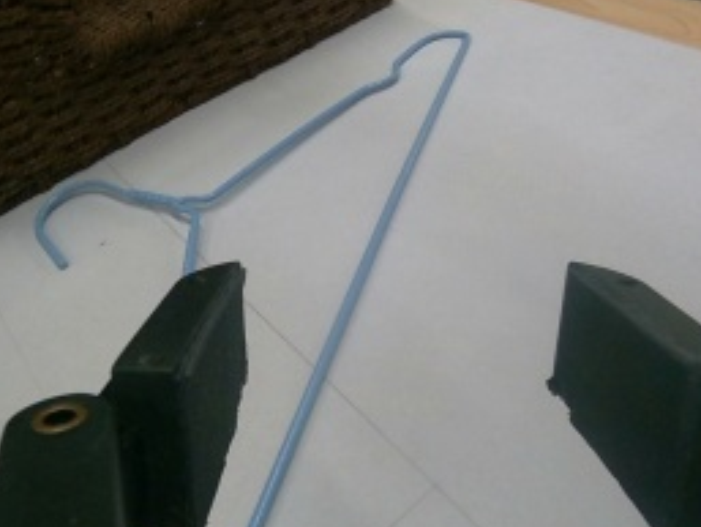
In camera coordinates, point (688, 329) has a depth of 3.1 inches.
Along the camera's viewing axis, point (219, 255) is 11.4 inches out.
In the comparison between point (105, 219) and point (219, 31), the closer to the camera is point (105, 219).
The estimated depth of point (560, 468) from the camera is 7.7 inches.
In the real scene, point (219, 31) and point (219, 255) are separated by 6.5 inches, point to point.
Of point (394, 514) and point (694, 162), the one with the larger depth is point (694, 162).
